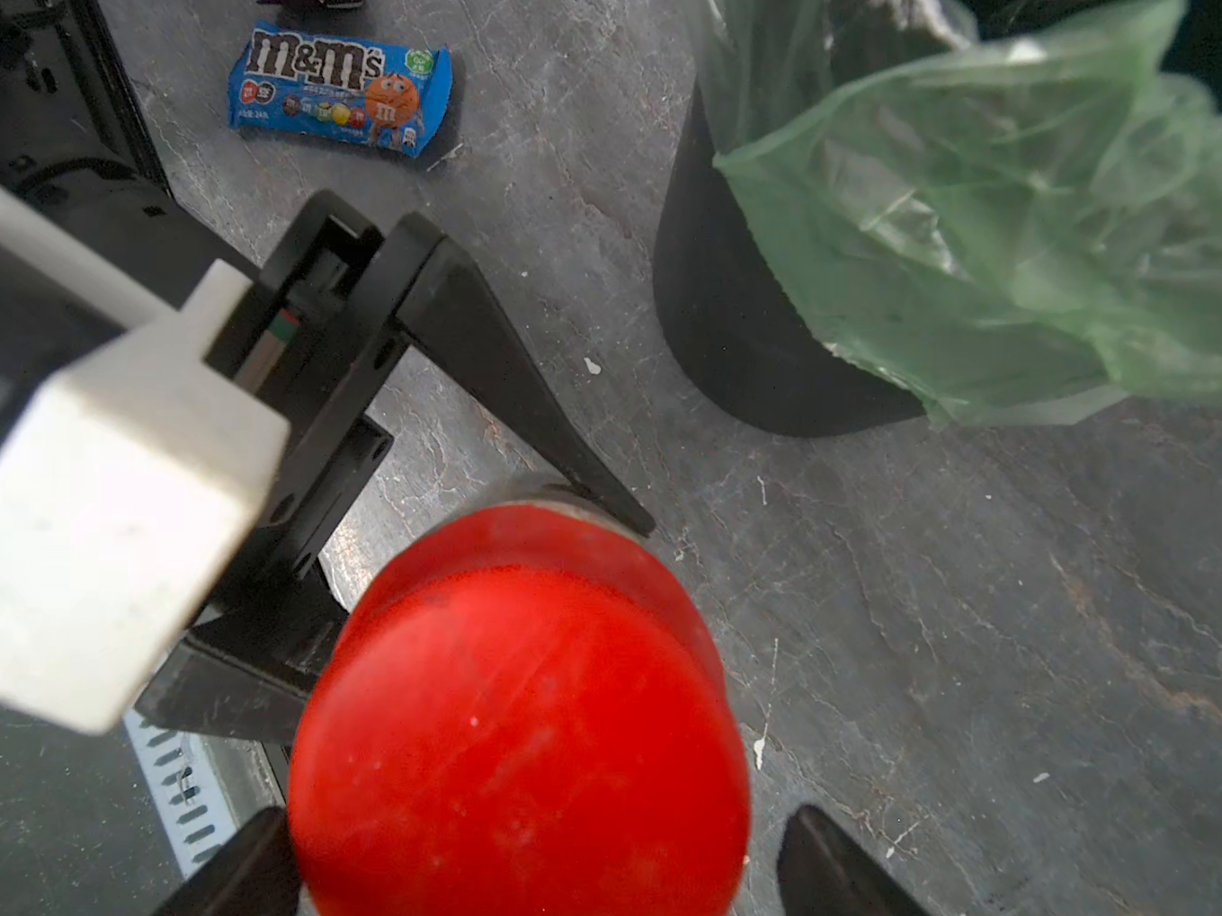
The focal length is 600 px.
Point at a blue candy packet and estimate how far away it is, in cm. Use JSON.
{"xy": [358, 93], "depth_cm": 34.5}
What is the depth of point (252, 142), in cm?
36.4
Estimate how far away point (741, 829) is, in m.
0.081
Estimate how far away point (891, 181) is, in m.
0.116
